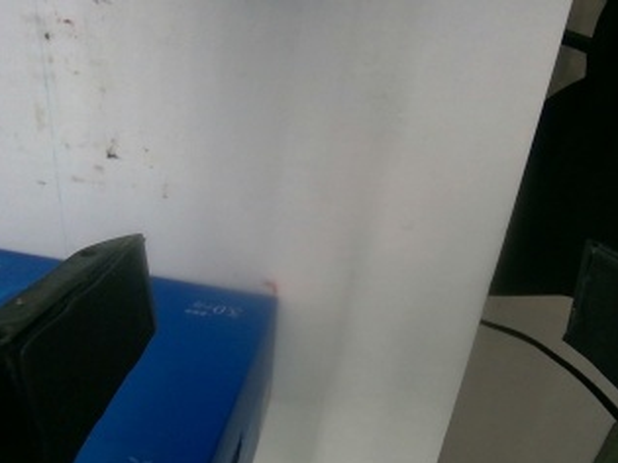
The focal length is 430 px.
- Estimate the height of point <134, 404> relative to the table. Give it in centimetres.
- 11.5 cm
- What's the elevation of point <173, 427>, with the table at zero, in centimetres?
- 12.3 cm
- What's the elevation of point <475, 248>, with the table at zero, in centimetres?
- 0.0 cm
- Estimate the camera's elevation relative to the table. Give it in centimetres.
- 26.1 cm
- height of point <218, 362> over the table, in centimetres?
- 7.7 cm
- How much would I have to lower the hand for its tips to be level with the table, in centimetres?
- 15.8 cm
